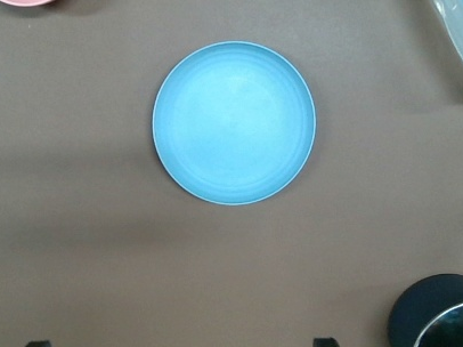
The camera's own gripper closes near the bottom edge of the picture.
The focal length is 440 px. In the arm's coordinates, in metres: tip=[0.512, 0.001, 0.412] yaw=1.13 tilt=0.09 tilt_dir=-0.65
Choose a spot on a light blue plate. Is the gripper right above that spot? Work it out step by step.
Light blue plate: at (235, 122)
Spot straight below the gripper: (208, 165)
Error right in the picture ~ 0.034 m
Error up in the picture ~ 0.054 m
Picture right, in the arm's axes = (cos(yaw), sin(yaw)) = (cos(1.13), sin(1.13)) = (0.427, 0.904)
Picture up, in the arm's axes = (-sin(yaw), cos(yaw)) = (-0.904, 0.427)
Move = error right * picture right + error up * picture up = 0.034 * (0.427, 0.904) + 0.054 * (-0.904, 0.427) = (-0.034, 0.054) m
Target = tip + move = (0.512, 0.001) + (-0.034, 0.054) = (0.478, 0.055) m
Distance to move = sqrt((-0.034)**2 + 0.054**2) = 0.064 m
Lined up (within 0.02 m)? 0.064 >= 0.02, so no
